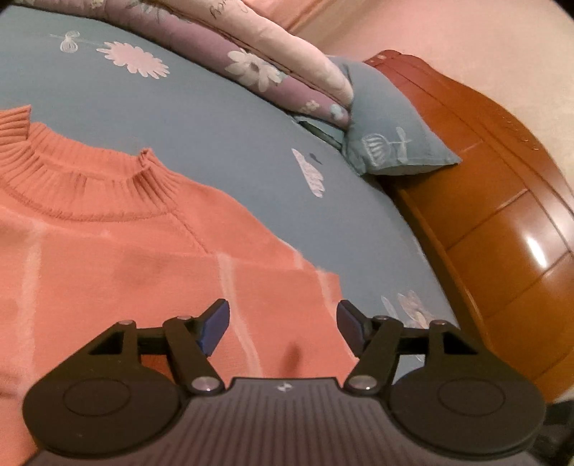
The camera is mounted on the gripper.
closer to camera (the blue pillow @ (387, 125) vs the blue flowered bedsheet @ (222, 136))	blue flowered bedsheet
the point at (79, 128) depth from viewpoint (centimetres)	17.9
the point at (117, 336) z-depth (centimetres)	7.9
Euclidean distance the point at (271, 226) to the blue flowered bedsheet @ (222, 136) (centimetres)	16.1
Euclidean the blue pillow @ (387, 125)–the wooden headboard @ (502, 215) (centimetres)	46.8
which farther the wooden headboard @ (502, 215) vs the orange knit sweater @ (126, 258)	wooden headboard
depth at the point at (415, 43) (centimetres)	110.2
